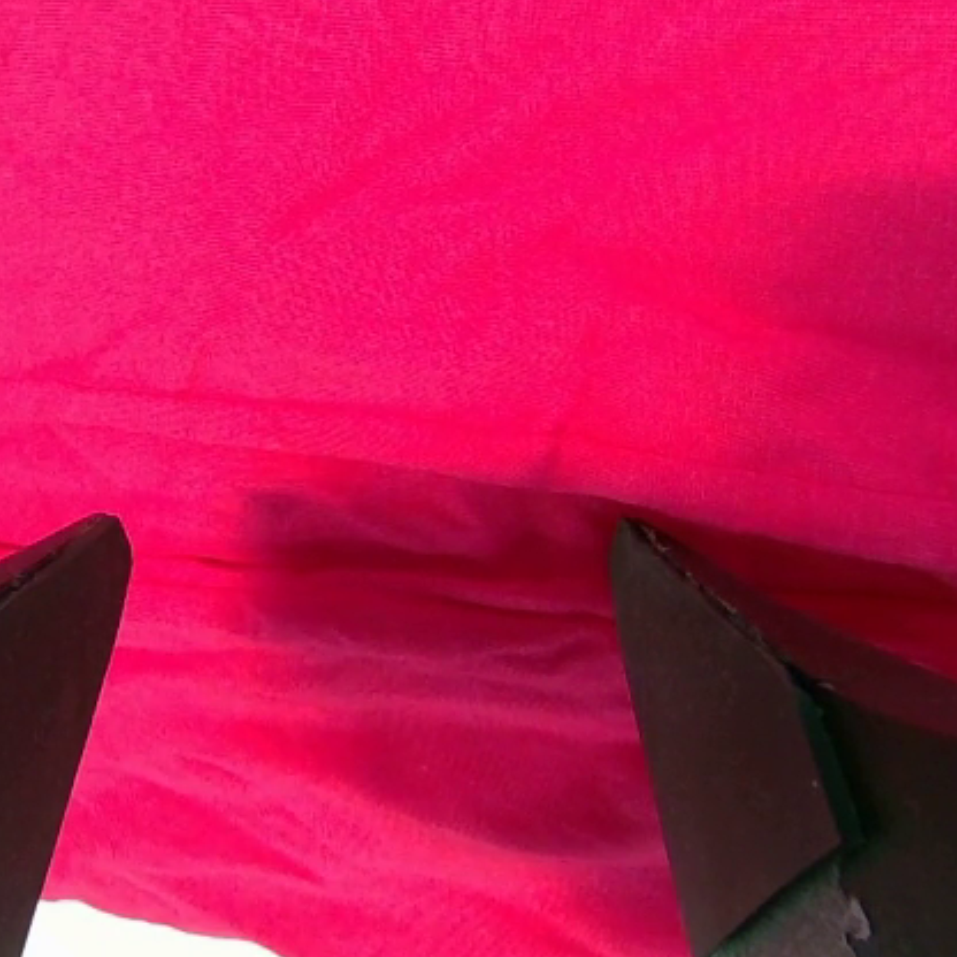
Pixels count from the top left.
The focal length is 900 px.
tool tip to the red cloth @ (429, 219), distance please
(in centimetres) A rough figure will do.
5
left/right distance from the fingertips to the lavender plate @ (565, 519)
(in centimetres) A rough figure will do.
lavender plate not visible
